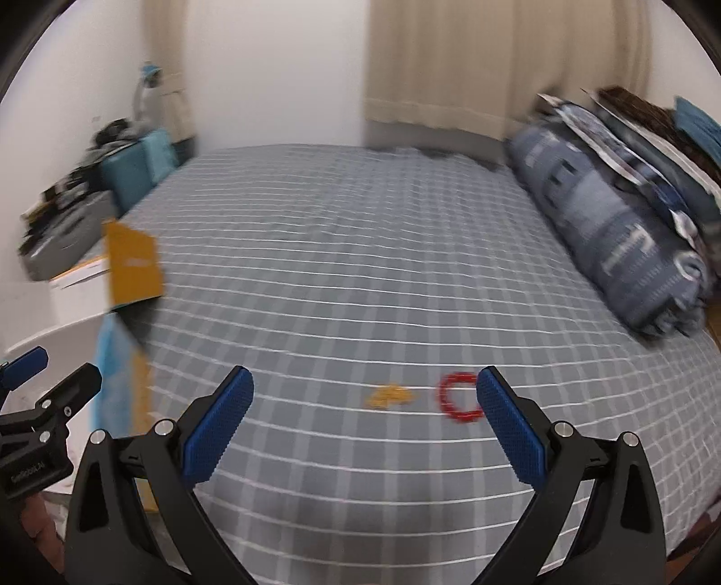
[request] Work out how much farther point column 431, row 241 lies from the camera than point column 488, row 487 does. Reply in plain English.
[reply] My estimate is 0.384 m.
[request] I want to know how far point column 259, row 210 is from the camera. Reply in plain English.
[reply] The depth is 0.699 m.
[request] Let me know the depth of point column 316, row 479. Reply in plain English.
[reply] 0.237 m, roughly.
